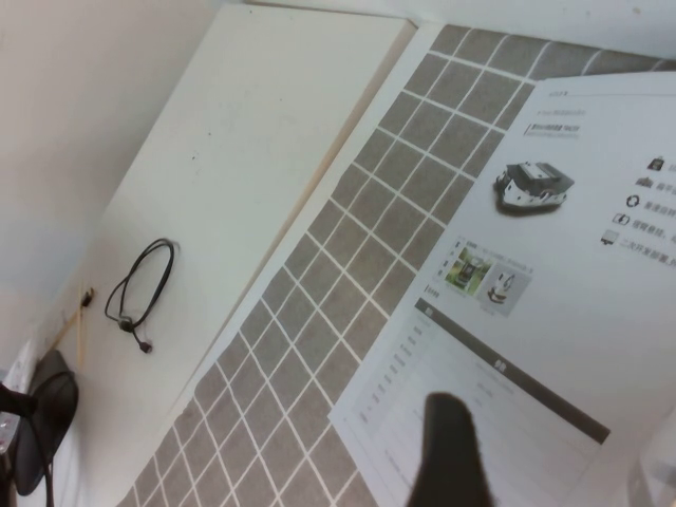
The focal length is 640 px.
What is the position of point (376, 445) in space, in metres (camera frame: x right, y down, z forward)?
(0.027, 0.117, 0.423)

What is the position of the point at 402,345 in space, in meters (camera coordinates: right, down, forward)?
(0.045, 0.053, 0.436)

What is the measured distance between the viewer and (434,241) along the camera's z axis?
0.474 m

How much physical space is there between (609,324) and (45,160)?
112.7 centimetres

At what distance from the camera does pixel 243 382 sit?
1.938 ft

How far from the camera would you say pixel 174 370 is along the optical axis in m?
0.704

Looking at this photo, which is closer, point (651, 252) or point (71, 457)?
point (651, 252)

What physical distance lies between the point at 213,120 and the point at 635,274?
2.415 feet

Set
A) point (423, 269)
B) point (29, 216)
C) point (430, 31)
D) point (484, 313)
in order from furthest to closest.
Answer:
1. point (29, 216)
2. point (430, 31)
3. point (423, 269)
4. point (484, 313)

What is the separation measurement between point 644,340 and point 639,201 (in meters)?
0.072

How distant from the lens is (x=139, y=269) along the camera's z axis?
2.989 feet

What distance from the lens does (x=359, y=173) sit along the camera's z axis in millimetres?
590

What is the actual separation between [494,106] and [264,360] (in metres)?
0.292

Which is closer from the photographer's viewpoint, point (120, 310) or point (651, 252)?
point (651, 252)

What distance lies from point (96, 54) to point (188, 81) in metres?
0.184

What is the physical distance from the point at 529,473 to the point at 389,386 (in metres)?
0.135

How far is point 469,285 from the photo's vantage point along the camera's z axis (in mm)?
399

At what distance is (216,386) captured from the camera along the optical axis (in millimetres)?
625

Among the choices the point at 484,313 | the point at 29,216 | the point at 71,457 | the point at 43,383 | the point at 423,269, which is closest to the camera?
the point at 484,313

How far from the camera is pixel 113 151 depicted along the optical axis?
1232 millimetres

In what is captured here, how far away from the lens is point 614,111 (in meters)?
0.364

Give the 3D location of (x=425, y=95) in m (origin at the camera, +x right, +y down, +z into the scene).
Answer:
(0.078, -0.151, 0.563)

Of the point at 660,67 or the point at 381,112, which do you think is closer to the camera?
the point at 660,67
